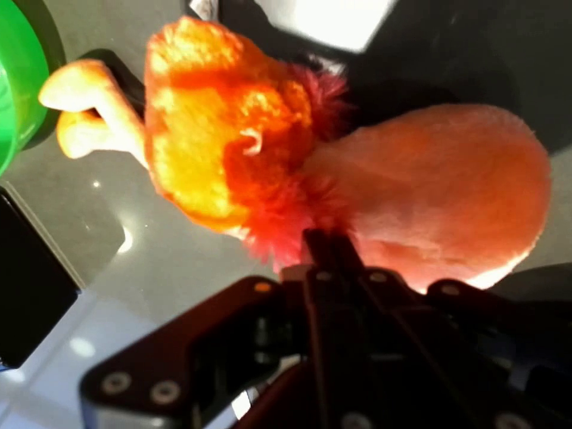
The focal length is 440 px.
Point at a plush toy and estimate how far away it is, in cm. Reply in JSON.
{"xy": [428, 183], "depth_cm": 16.1}
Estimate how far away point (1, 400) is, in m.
0.448
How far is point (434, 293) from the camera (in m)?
0.122
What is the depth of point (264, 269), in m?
0.279
